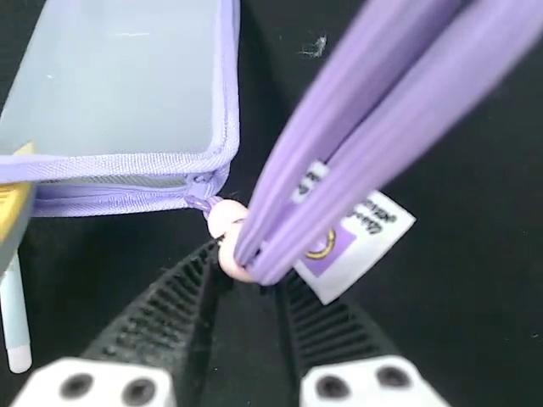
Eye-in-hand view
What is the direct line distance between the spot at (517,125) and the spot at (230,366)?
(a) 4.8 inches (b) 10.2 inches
(b) 10.2 inches
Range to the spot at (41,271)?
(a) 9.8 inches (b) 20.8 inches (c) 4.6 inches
(a) 9.8 inches
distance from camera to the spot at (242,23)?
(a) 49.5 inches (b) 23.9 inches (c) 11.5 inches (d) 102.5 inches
(c) 11.5 inches
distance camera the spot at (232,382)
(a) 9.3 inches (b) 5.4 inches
(a) 9.3 inches
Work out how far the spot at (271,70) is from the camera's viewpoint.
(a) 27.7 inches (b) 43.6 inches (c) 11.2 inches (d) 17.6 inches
(c) 11.2 inches
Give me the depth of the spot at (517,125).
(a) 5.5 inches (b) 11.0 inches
(b) 11.0 inches
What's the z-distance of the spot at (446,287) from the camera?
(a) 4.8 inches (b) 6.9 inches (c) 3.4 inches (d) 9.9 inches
(d) 9.9 inches
